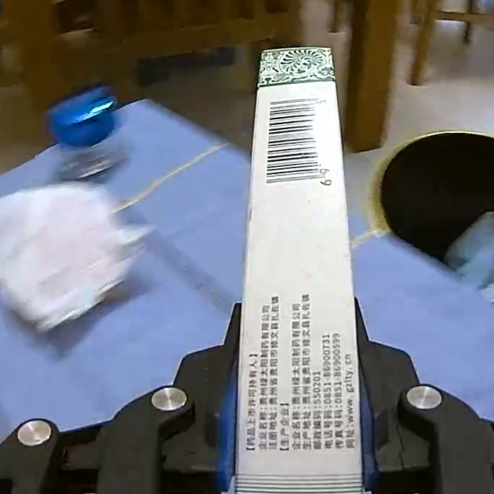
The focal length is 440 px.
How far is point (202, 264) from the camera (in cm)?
28.5
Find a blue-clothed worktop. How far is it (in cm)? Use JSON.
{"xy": [172, 255], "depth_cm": 29.1}
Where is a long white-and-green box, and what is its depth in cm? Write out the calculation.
Location: (299, 287)
Opposite edges: (241, 335), (357, 335)
Apparent size = 357 − 241 = 116 px
Actual size ≈ 2.5 cm
Distance from the camera = focal length × actual size / apparent size = 440 × 2.5 / 116 = 9.5 cm
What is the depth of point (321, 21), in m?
1.877
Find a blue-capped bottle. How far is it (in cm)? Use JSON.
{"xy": [87, 135], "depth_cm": 32.8}
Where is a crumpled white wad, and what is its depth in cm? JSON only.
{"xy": [58, 255], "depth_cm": 24.3}
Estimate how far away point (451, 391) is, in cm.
21.5
